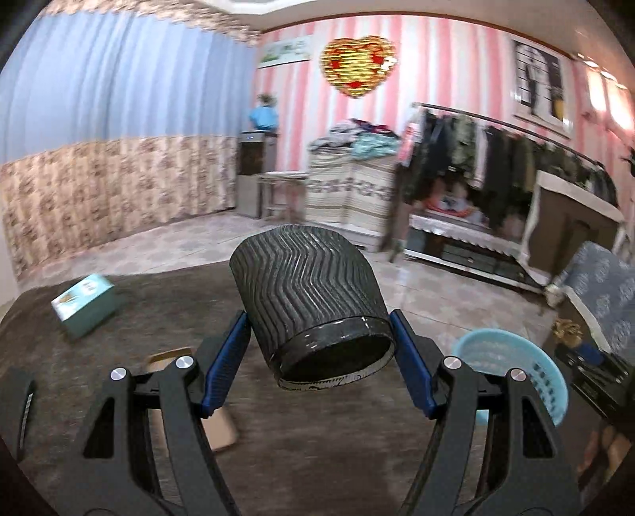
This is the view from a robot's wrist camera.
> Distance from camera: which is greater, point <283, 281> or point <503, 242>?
point <503, 242>
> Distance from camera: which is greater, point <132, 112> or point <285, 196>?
point <285, 196>
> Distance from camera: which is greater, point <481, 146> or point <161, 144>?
point <161, 144>
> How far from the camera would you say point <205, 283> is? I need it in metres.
0.40
